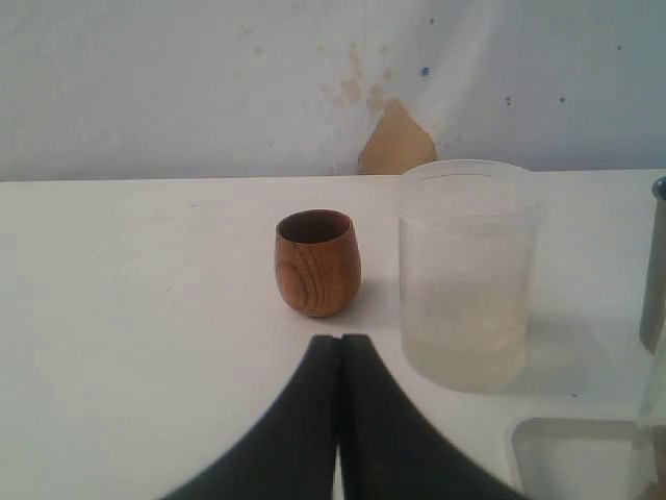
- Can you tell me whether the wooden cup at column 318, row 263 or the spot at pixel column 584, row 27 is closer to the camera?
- The wooden cup at column 318, row 263.
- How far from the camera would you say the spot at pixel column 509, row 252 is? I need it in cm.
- Approx. 31.3cm.
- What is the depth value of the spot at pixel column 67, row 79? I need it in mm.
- Approx. 689mm.
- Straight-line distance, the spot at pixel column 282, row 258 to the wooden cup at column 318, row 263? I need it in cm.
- Approx. 3.3cm.
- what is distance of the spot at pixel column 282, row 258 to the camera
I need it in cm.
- Approx. 41.7cm.
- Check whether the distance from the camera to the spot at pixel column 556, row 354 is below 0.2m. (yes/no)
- No.
